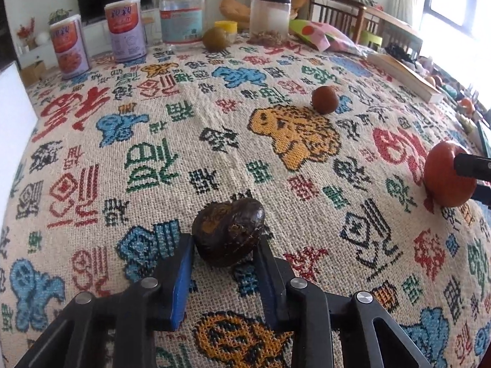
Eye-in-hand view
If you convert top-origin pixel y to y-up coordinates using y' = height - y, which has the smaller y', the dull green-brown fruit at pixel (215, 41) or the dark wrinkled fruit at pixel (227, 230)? the dark wrinkled fruit
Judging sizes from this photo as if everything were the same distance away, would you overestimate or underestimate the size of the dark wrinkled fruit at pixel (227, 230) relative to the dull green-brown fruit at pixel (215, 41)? overestimate
